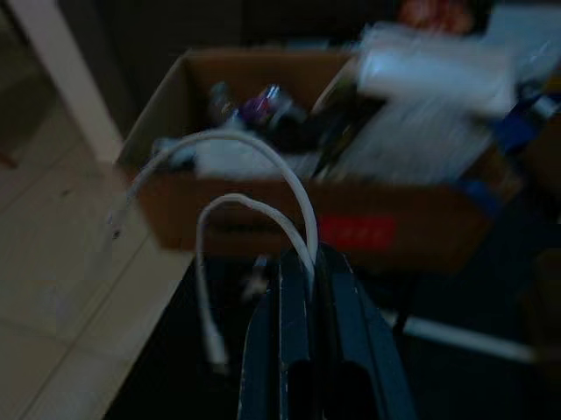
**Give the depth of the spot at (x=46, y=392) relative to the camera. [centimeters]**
84.1 cm.

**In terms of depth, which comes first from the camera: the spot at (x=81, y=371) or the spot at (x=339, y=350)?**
The spot at (x=339, y=350).

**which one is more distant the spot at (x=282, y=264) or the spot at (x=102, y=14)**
The spot at (x=102, y=14).

